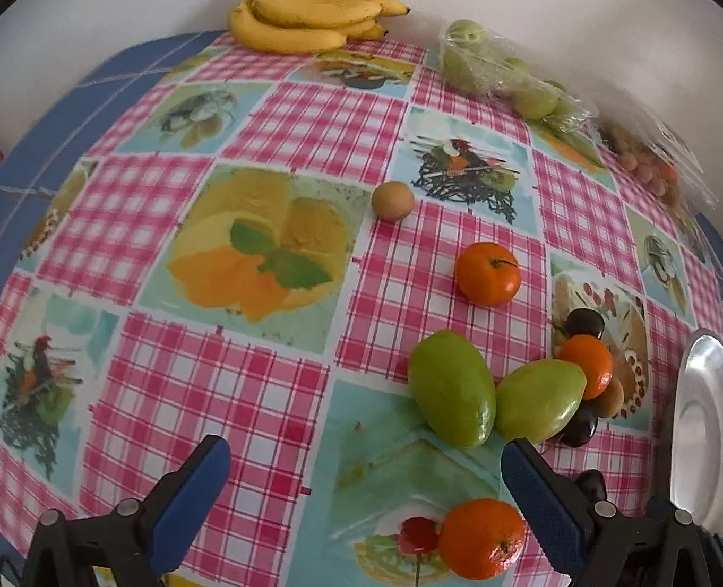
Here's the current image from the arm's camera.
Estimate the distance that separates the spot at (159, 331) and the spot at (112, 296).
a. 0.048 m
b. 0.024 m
a. 0.048 m
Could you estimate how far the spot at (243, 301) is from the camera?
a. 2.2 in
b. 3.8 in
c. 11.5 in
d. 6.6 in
d. 6.6 in
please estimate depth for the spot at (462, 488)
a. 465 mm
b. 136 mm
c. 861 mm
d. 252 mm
b. 136 mm
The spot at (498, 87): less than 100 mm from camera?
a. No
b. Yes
a. No
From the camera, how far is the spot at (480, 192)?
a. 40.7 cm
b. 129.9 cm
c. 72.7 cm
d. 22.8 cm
d. 22.8 cm
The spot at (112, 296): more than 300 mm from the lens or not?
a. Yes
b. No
b. No
